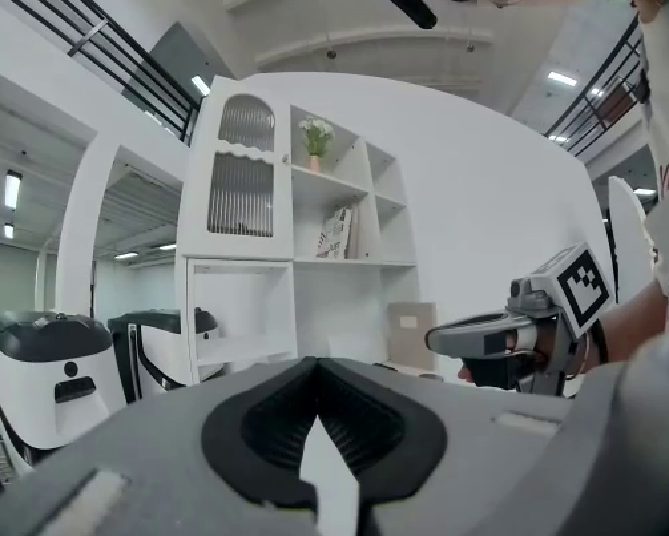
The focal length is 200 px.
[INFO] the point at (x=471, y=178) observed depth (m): 0.859
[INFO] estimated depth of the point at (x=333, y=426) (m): 0.092
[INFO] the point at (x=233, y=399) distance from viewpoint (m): 0.061
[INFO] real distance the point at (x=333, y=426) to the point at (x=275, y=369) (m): 0.045
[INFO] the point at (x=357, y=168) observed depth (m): 0.903
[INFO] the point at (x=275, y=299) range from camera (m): 0.615
